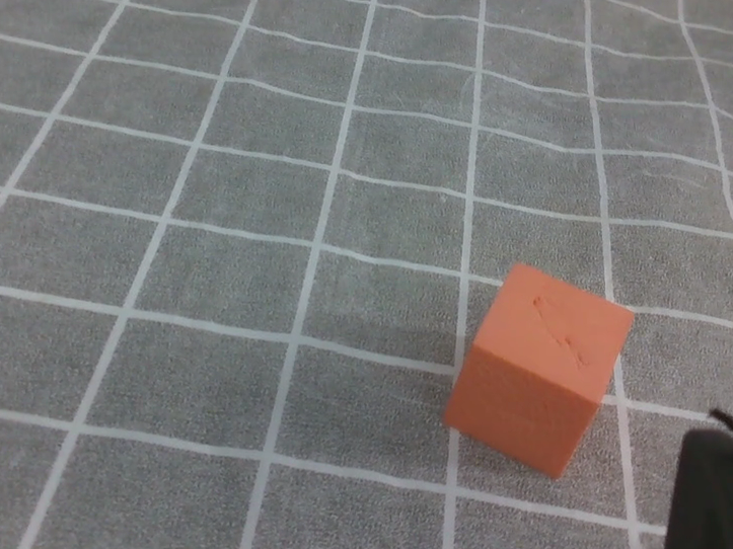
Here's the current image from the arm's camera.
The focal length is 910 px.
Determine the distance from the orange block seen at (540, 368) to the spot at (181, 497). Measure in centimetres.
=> 9.0 cm
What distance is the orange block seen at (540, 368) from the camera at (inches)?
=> 8.5 in
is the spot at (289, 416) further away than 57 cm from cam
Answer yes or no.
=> no
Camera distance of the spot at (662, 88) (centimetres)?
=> 38.7 cm
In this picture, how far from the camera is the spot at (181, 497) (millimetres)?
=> 219 mm
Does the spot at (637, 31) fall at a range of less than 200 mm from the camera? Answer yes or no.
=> no
